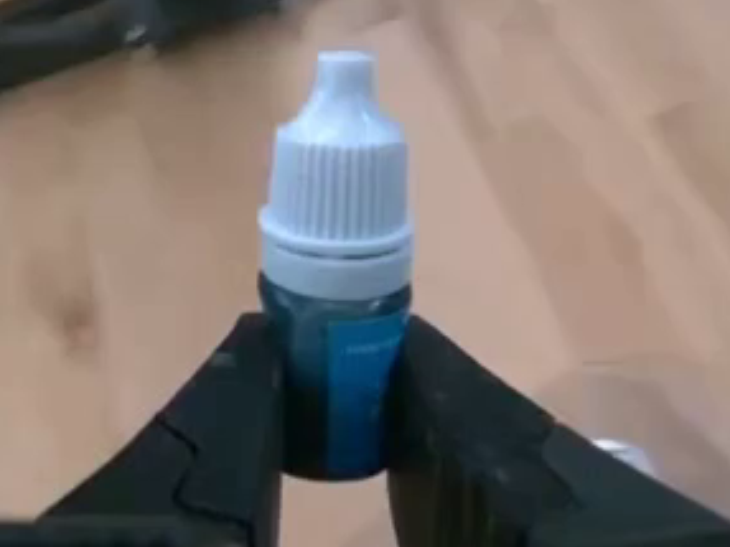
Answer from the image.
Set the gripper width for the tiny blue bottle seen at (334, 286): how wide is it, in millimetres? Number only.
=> 17
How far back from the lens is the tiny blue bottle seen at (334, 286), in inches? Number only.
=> 3.5
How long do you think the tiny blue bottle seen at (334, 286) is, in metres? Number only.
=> 0.048
